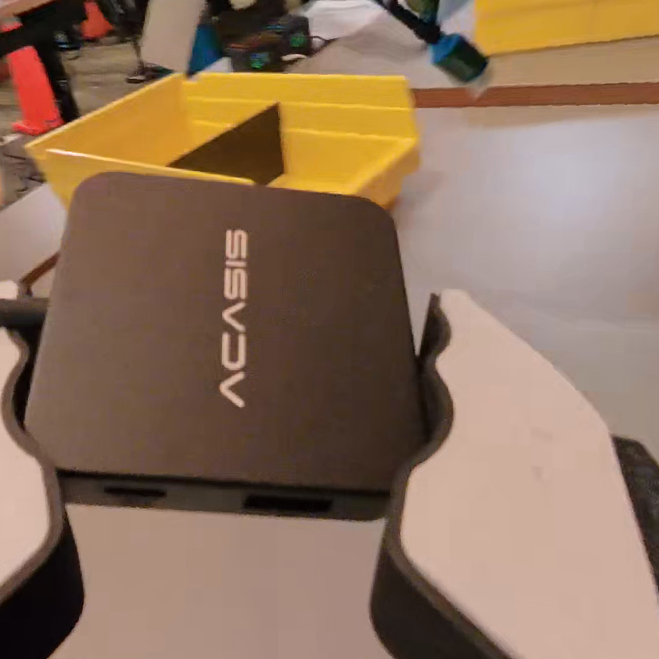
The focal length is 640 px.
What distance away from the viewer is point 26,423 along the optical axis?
0.087m

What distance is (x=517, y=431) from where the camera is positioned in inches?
3.65

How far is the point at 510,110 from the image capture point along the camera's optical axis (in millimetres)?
751

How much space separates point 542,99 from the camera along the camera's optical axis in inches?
30.08

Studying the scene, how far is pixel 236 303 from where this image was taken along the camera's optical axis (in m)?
0.107

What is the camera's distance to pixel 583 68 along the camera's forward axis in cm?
78.3

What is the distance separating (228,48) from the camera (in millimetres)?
908

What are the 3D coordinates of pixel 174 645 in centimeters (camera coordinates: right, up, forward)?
(-7.2, -14.3, 27.9)

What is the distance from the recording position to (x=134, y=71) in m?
4.169

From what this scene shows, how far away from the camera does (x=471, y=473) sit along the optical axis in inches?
3.34
